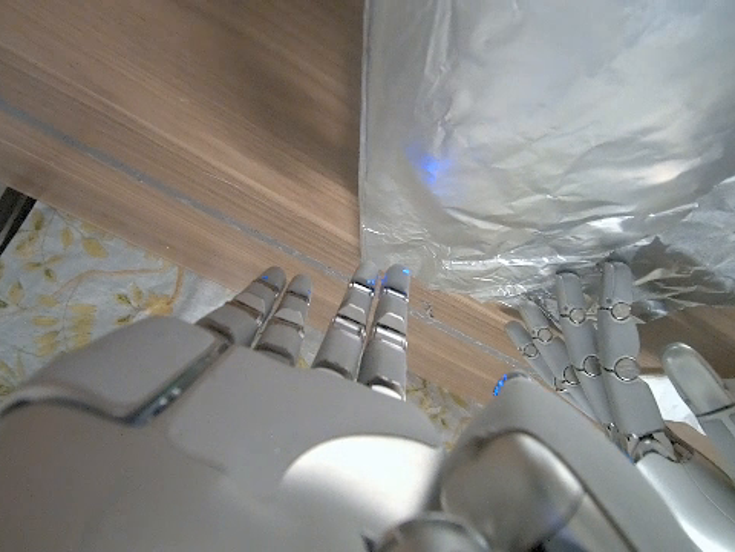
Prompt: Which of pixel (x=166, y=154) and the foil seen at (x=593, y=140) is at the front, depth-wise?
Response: The foil seen at (x=593, y=140).

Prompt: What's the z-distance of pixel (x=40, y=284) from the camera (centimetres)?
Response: 46.8 cm or so.

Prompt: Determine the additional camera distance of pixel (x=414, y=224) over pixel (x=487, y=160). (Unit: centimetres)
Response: My estimate is 5.8 cm.

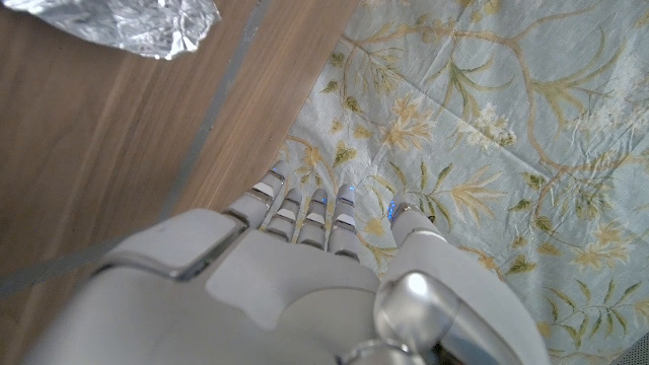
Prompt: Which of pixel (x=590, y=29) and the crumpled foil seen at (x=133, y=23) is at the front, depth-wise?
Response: The crumpled foil seen at (x=133, y=23).

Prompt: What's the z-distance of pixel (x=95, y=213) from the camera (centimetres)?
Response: 16.1 cm or so.

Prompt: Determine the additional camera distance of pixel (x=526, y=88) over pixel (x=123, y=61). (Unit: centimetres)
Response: My estimate is 25.5 cm.

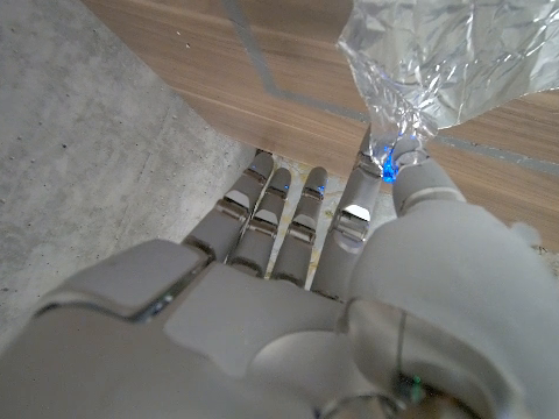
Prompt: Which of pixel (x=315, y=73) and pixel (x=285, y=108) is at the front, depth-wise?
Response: Pixel (x=315, y=73).

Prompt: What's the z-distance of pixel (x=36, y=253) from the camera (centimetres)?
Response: 36.8 cm or so.

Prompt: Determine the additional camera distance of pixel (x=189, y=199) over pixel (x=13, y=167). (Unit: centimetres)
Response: My estimate is 27.4 cm.

